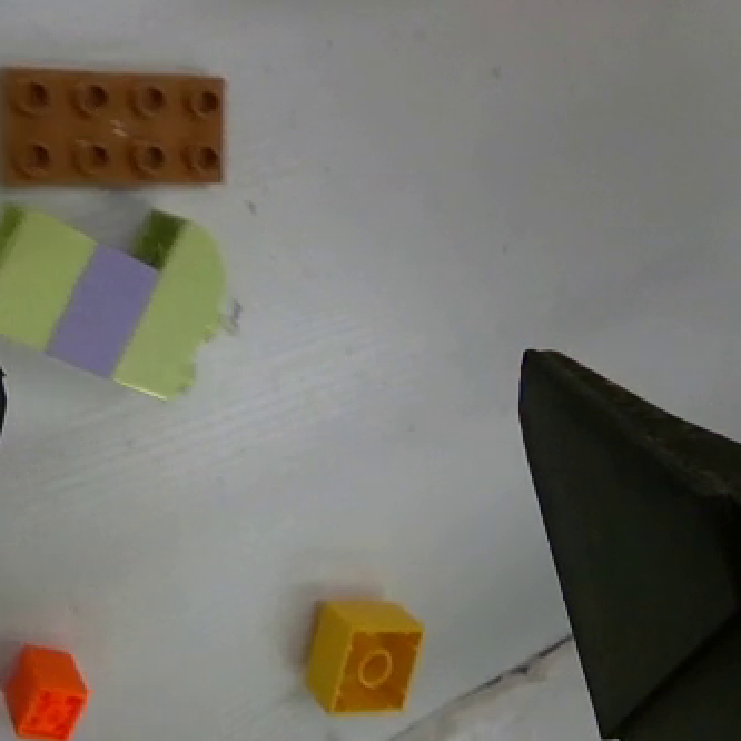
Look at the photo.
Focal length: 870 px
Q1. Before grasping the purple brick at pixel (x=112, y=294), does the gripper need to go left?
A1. Yes.

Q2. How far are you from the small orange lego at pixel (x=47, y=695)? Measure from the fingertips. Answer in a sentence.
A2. The Euclidean distance from the gripper fingertips to the small orange lego at pixel (x=47, y=695) is 156mm.

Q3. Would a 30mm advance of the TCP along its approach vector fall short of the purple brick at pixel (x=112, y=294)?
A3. Yes.

